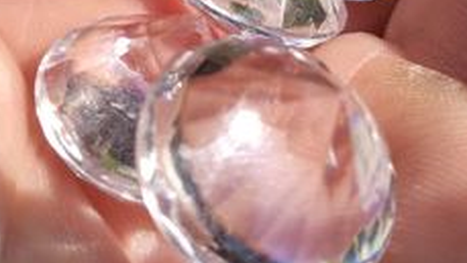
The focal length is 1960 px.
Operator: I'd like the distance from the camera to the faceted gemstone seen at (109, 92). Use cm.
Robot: 16.3 cm.
